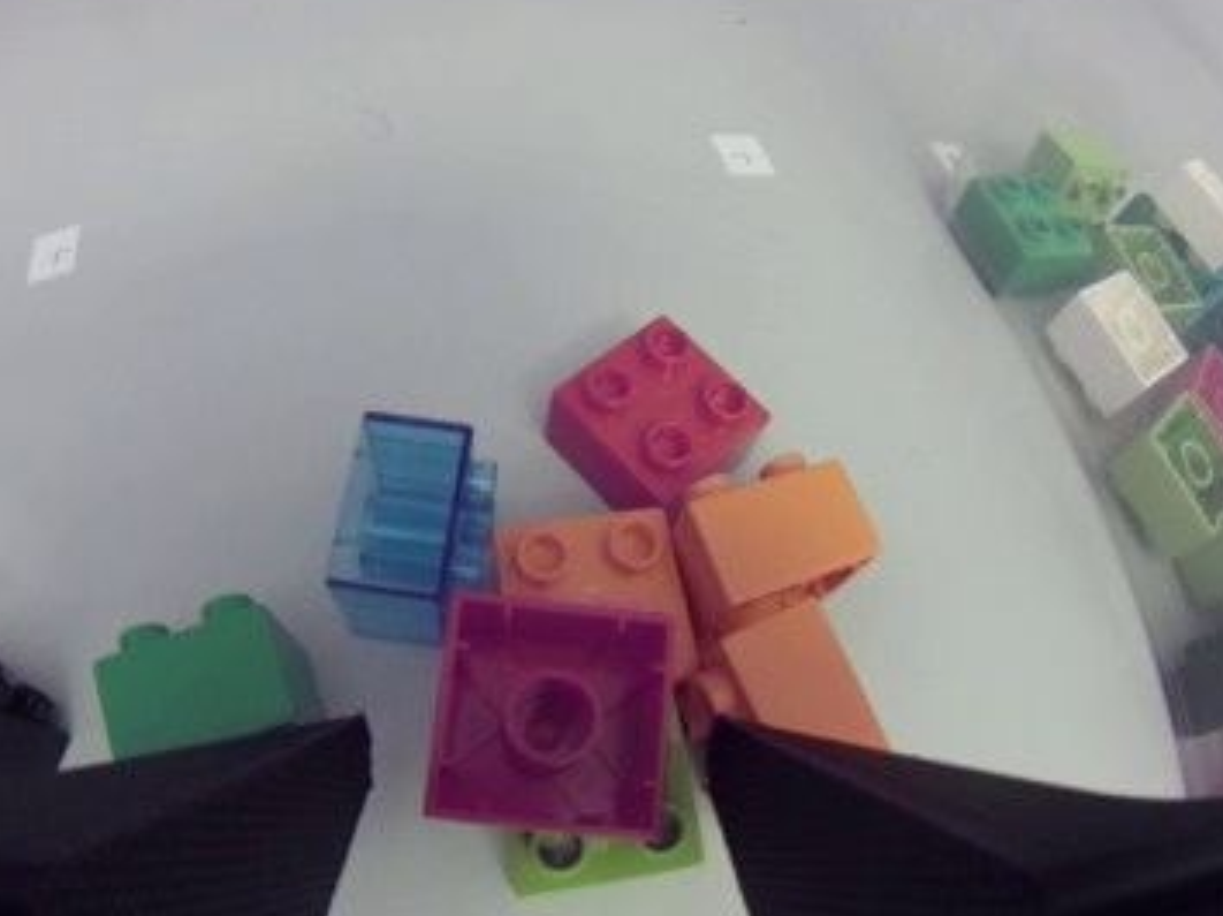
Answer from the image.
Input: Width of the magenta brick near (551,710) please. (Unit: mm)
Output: 31 millimetres
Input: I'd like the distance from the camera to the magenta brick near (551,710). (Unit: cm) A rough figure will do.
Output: 11 centimetres
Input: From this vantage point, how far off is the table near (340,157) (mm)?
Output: 195 millimetres
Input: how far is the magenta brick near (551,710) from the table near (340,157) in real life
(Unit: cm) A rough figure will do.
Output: 17 centimetres
